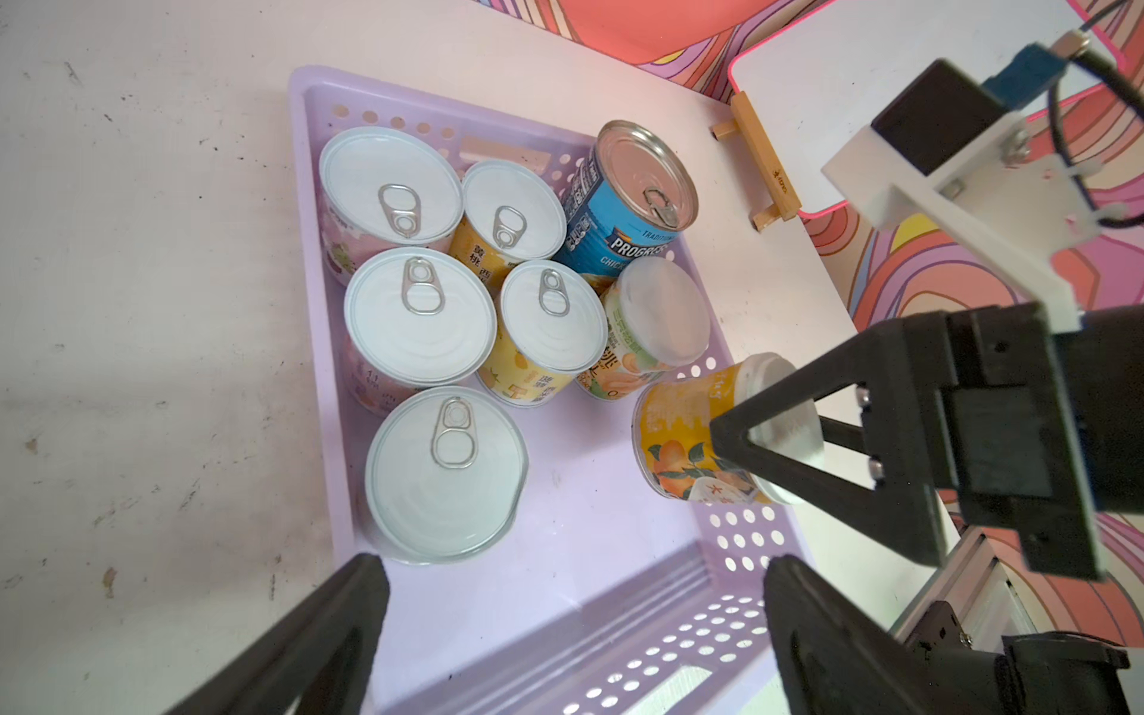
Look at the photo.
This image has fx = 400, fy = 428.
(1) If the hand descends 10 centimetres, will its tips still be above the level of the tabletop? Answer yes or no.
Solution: yes
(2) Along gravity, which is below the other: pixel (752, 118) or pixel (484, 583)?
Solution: The one that's lower is pixel (484, 583).
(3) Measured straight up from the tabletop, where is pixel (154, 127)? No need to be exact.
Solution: Pixel (154, 127) is 0 centimetres above the tabletop.
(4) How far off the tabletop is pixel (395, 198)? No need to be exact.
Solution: Measured up from the tabletop, pixel (395, 198) is at 6 centimetres.
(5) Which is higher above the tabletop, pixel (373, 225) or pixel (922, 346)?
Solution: Of pixel (373, 225) and pixel (922, 346), pixel (922, 346) is higher.
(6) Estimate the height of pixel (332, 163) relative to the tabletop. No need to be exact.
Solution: Pixel (332, 163) is 6 centimetres above the tabletop.
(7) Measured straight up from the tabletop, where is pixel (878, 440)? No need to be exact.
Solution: Relative to the tabletop, the height of pixel (878, 440) is 19 centimetres.
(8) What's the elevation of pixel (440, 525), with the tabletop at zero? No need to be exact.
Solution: Measured up from the tabletop, pixel (440, 525) is at 6 centimetres.
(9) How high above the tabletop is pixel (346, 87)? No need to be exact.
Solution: Measured up from the tabletop, pixel (346, 87) is at 8 centimetres.
